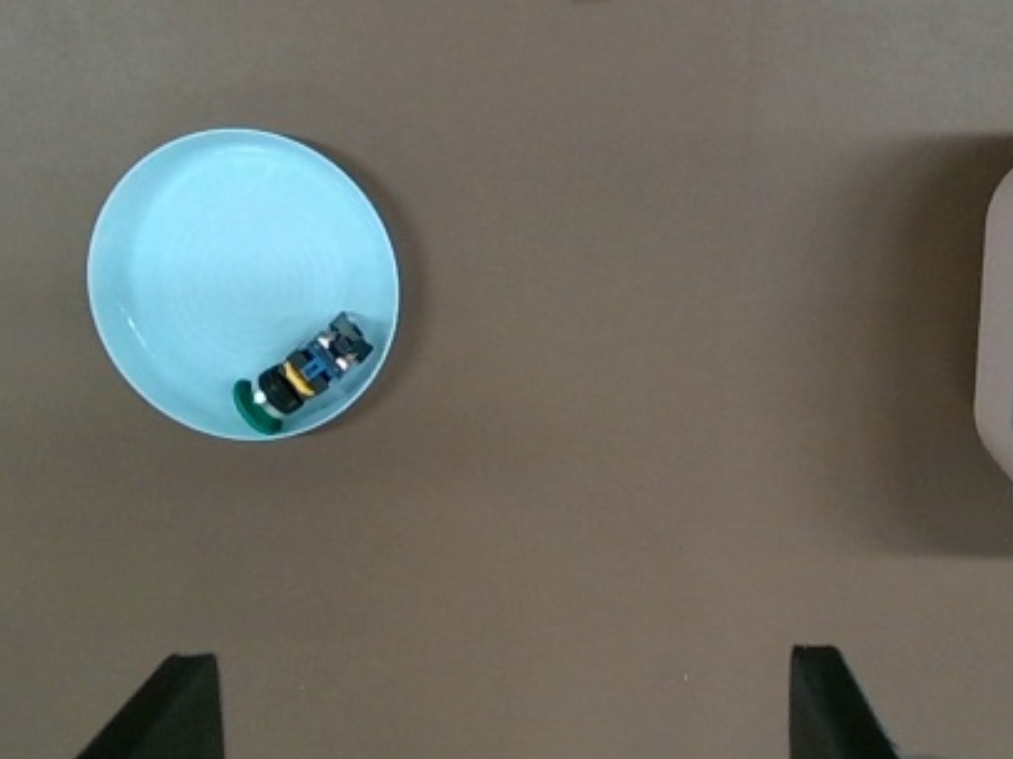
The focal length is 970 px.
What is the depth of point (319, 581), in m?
0.613
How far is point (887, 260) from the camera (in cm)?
56.5
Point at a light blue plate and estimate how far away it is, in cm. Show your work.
Position in the image: (235, 240)
Endpoints: (242, 130), (242, 439)
Apparent span = 439 - 130 = 309 px
Physical span: about 18.3 cm
Depth = focal length * physical span / apparent span = 970 * 18.3 / 309 = 57.4 cm
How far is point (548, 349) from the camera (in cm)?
58.2
